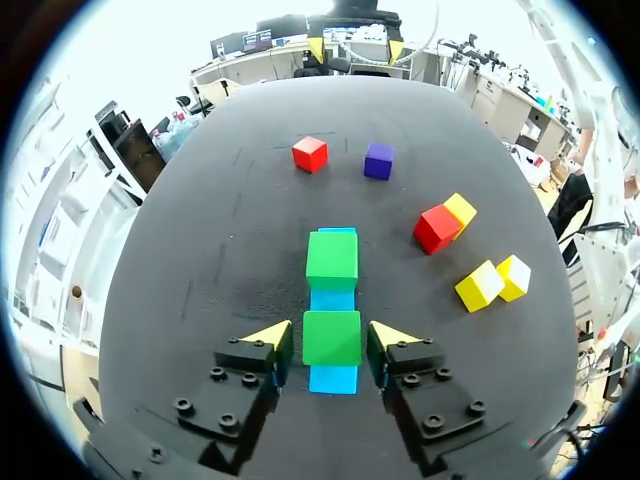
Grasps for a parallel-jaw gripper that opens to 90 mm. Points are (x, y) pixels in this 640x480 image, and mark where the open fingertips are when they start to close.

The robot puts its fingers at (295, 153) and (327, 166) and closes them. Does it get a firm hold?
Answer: Yes

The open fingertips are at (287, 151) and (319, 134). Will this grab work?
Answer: No

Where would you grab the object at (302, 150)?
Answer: [[298, 177], [336, 151]]

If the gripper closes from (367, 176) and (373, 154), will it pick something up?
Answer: Yes

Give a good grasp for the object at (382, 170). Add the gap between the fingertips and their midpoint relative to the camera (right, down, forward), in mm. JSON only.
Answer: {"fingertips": [[357, 162], [399, 171]], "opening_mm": 52, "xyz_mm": [58, -94, 237]}

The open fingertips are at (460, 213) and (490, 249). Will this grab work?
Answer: No

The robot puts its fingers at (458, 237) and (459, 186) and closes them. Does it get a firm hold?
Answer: No

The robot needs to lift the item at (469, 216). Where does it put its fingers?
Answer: [[423, 200], [468, 255]]

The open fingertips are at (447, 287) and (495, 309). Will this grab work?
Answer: Yes

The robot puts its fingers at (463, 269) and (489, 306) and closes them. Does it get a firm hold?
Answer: Yes

